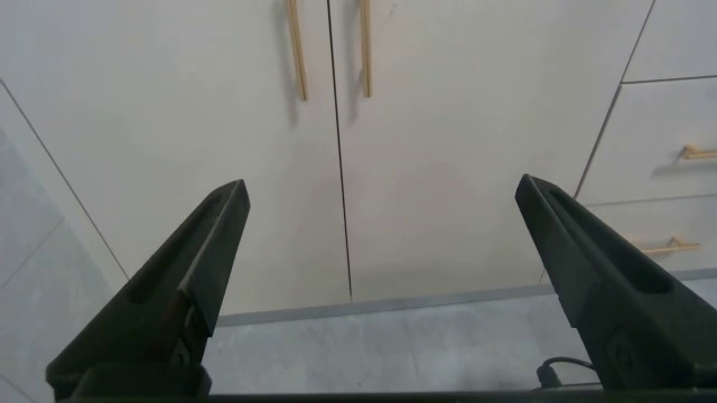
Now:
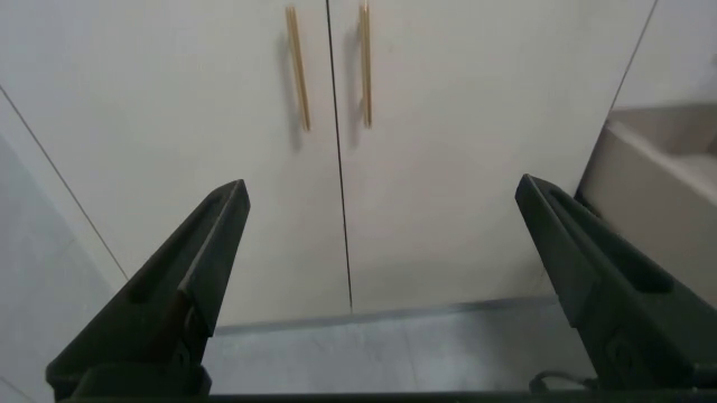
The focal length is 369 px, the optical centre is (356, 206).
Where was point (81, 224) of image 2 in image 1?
[70, 206]
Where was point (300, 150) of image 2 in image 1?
[298, 127]
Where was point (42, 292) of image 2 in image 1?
[28, 276]
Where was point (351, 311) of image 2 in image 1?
[351, 300]
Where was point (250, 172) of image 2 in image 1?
[245, 151]
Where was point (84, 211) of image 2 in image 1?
[73, 192]
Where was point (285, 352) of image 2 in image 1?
[283, 344]
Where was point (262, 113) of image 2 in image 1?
[258, 86]
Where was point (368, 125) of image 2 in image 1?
[367, 96]
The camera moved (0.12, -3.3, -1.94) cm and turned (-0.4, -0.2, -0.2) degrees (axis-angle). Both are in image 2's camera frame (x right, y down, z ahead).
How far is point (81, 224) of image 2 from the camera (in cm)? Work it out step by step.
In image 1: (70, 206)
Lens distortion: small
Corrected for the turn = (70, 206) rotated by (0.4, 0.2, 0.2) degrees = (72, 202)
Shift in y = 202 - 224 = -22 px
Pixels from centre = 202 - 206 = -4 px
Depth = (focal length * move down - pixels from centre * move ahead) / shift = (369 * (-3.3) - (-4) * (-1.94)) / (-22) = (-1217.7 - 7.76) / (-22) = -1225.46 / (-22) = 55.7 cm
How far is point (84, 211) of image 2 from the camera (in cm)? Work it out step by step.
In image 1: (73, 192)
Lens distortion: small
Corrected for the turn = (73, 192) rotated by (0.4, 0.2, 0.2) degrees = (75, 188)
Shift in y = 188 - 211 = -23 px
Pixels from centre = 188 - 206 = -18 px
Depth = (focal length * move down - pixels from centre * move ahead) / shift = (369 * (-3.3) - (-18) * (-1.94)) / (-23) = (-1217.7 - 34.92) / (-23) = -1252.62 / (-23) = 54.5 cm
